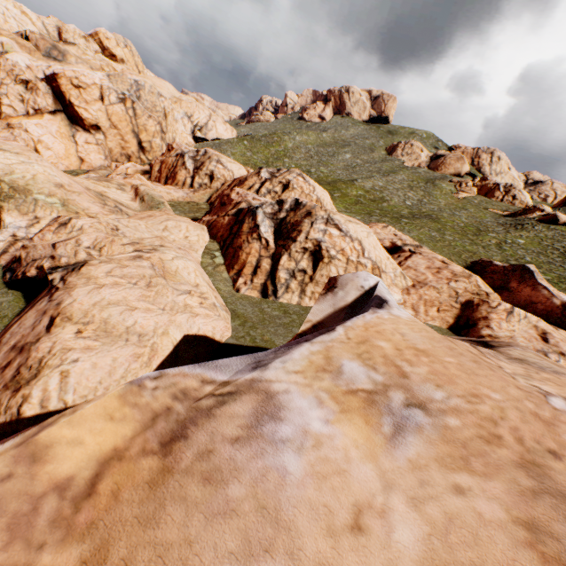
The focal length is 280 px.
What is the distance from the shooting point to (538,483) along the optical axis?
2999mm

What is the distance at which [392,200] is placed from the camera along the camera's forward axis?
53832 millimetres

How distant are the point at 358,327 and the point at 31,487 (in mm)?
4779

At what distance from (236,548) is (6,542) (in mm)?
1623

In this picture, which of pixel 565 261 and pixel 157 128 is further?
pixel 157 128

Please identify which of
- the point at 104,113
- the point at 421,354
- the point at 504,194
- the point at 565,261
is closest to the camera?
the point at 421,354

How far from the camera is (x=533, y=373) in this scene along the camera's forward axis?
519cm

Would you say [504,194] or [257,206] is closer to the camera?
[257,206]

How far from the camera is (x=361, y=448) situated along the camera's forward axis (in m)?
3.00

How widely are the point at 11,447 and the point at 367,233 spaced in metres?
21.6

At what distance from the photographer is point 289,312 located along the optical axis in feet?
57.8

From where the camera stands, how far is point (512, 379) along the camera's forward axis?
4612mm

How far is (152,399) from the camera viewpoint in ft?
10.6

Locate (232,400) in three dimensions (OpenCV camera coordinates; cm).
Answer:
(-61, 144, 348)

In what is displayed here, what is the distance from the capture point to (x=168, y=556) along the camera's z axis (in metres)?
2.16

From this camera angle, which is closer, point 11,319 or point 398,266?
point 11,319

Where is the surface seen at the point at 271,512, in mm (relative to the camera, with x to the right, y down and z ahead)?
(-95, 1981, 2453)

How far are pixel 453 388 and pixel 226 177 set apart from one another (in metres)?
44.7

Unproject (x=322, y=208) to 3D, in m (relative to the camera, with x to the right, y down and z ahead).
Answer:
(2.88, -5.39, 20.65)

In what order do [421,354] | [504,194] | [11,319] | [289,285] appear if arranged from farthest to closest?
[504,194] → [289,285] → [11,319] → [421,354]

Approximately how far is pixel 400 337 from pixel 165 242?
51.8ft

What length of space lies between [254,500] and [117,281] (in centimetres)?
1267

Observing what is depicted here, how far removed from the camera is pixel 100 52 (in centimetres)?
6386
